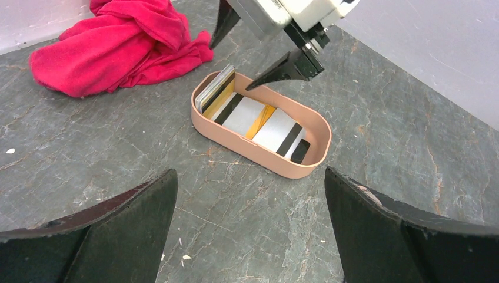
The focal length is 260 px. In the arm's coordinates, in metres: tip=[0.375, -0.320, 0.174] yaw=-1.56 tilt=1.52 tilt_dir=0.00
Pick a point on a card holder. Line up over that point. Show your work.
Card holder: pixel (292, 170)
Spot straight below the gripper: (222, 246)
Offset right in the image ~ 0.078 m
Offset up in the image ~ 0.085 m
Image right, in the arm's axes = (cos(yaw), sin(yaw)) = (cos(-1.56), sin(-1.56)) = (0.011, -1.000)
Image up, in the arm's axes = (-sin(yaw), cos(yaw)) = (1.000, 0.011)
Move = offset right * image right + offset up * image up = 0.078 * (0.011, -1.000) + 0.085 * (1.000, 0.011) = (0.086, -0.077) m
New position = tip + move = (0.375, -0.320) + (0.086, -0.077) = (0.461, -0.397) m
Distance to move = sqrt(0.086**2 + (-0.077)**2) = 0.115 m
Lined up before the move (within 0.02 m)? 0.115 >= 0.02, so no
